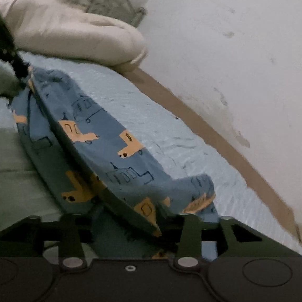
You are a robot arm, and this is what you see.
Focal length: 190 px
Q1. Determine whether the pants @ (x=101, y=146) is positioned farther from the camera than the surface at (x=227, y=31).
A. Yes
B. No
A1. B

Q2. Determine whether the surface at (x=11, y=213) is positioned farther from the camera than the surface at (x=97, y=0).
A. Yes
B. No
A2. B

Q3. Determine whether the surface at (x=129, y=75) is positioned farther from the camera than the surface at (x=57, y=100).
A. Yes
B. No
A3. A

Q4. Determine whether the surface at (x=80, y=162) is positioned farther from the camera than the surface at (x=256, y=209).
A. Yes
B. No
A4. B

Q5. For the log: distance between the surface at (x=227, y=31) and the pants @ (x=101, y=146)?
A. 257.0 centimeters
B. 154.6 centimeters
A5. B

